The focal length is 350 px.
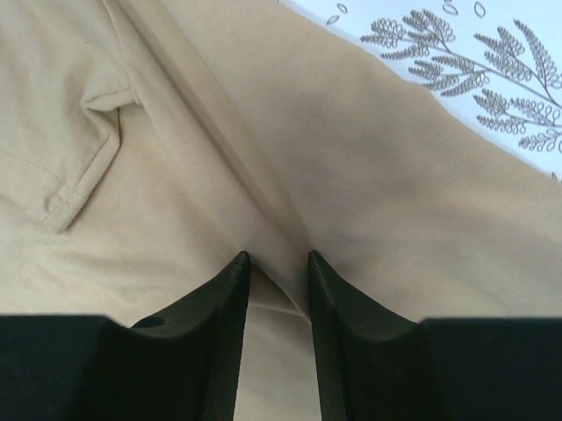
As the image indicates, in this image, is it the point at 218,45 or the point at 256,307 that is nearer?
the point at 218,45

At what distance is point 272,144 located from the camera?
15.2cm

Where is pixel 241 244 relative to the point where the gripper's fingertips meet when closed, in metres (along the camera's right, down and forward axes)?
(-0.017, -0.005, 0.010)

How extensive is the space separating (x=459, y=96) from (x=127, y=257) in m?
0.163

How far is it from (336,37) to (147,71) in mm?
82

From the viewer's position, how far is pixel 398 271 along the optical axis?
150mm

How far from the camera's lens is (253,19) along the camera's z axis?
140 mm

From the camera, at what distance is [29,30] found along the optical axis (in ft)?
0.514

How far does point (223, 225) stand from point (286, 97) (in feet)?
0.208

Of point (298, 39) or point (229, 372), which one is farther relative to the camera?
point (298, 39)

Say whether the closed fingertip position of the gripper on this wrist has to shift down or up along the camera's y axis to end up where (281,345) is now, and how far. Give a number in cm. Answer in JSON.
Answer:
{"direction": "down", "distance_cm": 4.5}

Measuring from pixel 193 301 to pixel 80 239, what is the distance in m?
0.114

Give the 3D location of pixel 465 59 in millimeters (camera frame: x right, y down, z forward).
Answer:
(70, -59, 130)

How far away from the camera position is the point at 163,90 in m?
0.150

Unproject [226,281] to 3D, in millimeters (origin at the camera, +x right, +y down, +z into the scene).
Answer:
(-17, 21, 107)

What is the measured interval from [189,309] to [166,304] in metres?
0.095

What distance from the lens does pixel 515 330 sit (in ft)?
0.109

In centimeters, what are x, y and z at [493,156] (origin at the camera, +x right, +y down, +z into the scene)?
(8.2, -2.2, 13.2)

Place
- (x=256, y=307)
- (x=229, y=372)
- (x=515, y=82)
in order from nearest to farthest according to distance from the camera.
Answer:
(x=229, y=372) < (x=515, y=82) < (x=256, y=307)

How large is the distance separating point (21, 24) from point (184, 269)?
134 millimetres

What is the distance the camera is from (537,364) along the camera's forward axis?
0.031 m

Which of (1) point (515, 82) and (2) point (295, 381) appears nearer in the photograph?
(1) point (515, 82)

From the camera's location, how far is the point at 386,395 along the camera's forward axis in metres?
0.048

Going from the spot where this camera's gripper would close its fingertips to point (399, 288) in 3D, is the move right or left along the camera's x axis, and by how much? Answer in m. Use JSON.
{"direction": "right", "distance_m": 0.053}

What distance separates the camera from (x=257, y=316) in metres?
0.166

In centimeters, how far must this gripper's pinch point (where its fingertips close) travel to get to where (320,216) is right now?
2.6

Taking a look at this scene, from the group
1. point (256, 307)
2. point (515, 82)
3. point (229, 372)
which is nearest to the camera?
point (229, 372)
